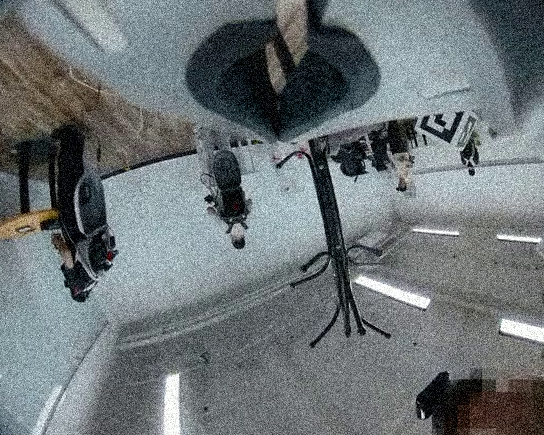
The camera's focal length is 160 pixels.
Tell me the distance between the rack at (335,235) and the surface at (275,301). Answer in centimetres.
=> 321 centimetres.
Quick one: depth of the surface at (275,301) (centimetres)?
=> 314 centimetres.
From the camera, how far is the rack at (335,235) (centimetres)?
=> 46 centimetres.
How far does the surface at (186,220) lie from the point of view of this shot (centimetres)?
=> 256 centimetres.
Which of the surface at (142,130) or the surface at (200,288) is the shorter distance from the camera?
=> The surface at (142,130).
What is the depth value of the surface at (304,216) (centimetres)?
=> 349 centimetres.
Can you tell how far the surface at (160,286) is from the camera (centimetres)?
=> 238 centimetres.
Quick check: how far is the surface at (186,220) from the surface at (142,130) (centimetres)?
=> 156 centimetres.
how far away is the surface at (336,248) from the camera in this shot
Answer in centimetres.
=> 46 centimetres.
